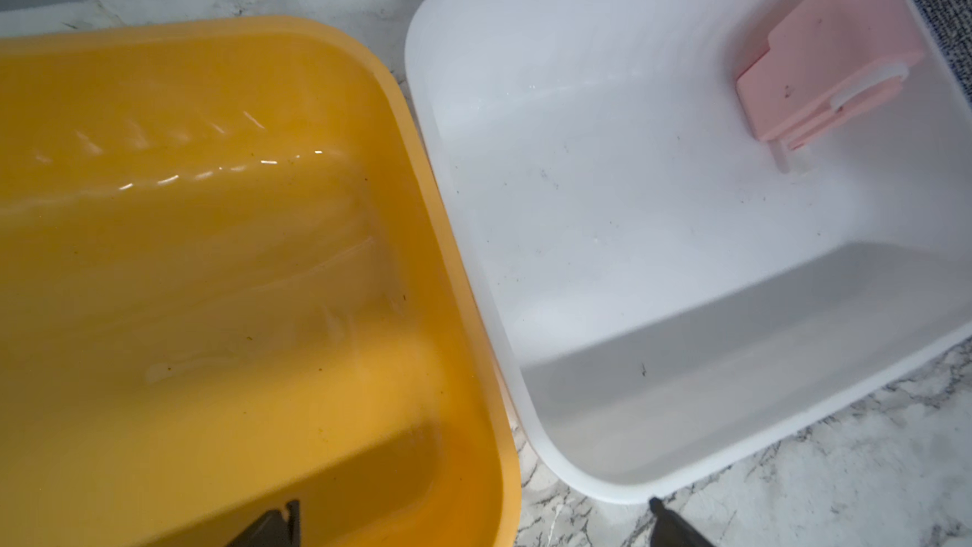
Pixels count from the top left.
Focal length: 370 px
[request] I want to know how far the pink sharpener is from the camera. [centimeters] Number only.
[reply] 22.5
[request] the move, not forward, that aims the claw at the pink sharpener? [centimeters] Number only. Use signs: + is right and down.
[reply] [+22.4, -11.4]
